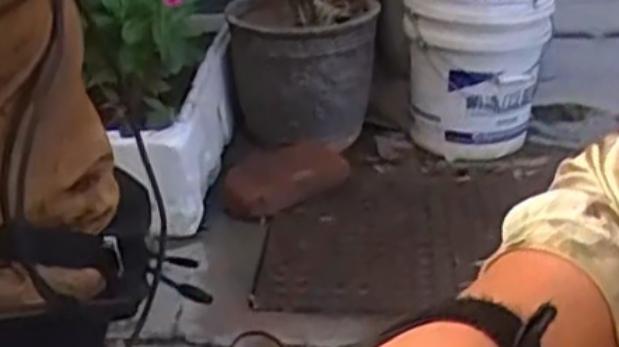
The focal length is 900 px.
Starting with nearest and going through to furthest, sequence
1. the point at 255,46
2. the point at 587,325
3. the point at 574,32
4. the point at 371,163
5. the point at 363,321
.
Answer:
the point at 587,325 → the point at 363,321 → the point at 255,46 → the point at 371,163 → the point at 574,32

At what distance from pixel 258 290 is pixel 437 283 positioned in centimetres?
25.9

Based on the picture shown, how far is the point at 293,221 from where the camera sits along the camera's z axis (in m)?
1.457

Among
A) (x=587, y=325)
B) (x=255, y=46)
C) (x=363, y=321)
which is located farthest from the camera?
(x=255, y=46)

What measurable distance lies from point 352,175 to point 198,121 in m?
0.307

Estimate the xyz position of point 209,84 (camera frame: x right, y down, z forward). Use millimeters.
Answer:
(-177, -157, 1577)

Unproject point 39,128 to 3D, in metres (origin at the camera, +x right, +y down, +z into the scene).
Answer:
(-0.195, -0.033, 0.644)

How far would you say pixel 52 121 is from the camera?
649 mm

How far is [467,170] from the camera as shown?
5.389ft

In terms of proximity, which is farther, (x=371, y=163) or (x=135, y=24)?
(x=371, y=163)

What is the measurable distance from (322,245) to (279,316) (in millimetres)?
217

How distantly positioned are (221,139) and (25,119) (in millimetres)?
1019

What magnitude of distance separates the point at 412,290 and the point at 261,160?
0.410m

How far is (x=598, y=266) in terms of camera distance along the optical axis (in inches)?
13.79

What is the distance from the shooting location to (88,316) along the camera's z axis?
663 mm

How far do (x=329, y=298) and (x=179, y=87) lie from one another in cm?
44.4

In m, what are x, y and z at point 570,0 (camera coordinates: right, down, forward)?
(0.585, -0.387, 2.036)

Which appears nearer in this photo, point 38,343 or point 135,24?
point 38,343

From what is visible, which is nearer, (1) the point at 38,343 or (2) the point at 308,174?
(1) the point at 38,343

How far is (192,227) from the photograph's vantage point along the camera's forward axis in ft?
4.743

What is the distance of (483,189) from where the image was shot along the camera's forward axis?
153.1cm

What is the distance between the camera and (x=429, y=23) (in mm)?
1586

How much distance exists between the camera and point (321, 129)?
165.9 cm
